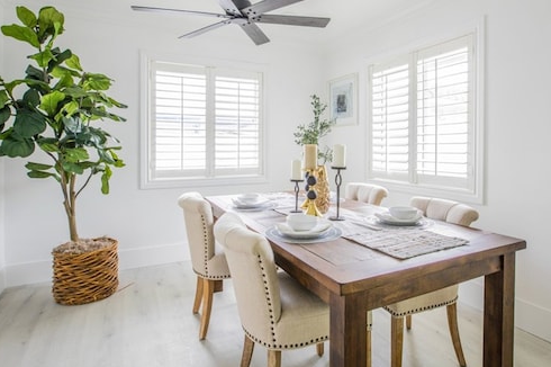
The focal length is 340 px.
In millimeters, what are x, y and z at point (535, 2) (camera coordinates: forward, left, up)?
(2122, -1775, 1229)

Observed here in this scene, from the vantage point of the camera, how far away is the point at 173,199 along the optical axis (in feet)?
12.9

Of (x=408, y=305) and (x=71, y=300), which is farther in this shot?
(x=71, y=300)

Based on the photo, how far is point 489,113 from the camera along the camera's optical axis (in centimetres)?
248

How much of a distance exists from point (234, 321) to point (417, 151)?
220 cm

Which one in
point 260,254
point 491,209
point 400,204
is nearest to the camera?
point 260,254

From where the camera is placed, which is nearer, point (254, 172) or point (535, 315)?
point (535, 315)

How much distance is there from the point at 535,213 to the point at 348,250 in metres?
1.66

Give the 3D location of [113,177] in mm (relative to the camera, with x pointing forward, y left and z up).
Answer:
(3648, 1670, 72)

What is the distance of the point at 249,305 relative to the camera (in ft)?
5.05

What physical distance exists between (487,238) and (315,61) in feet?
11.7

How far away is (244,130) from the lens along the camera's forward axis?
4260 millimetres

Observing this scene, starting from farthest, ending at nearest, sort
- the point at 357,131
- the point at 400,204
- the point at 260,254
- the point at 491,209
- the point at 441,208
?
the point at 357,131 > the point at 400,204 > the point at 491,209 > the point at 441,208 > the point at 260,254

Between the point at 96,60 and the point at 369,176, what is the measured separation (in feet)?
10.2

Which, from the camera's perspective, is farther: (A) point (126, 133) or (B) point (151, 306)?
(A) point (126, 133)

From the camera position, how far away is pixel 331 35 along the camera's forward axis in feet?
13.3

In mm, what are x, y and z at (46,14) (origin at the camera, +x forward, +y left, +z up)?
(2665, 1737, 1298)

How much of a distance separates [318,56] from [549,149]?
3.13 meters

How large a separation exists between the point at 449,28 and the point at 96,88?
3041 millimetres

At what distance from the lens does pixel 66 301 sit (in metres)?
2.92

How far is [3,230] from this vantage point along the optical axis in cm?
331

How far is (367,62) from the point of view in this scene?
3.72 meters

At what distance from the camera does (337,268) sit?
127 centimetres
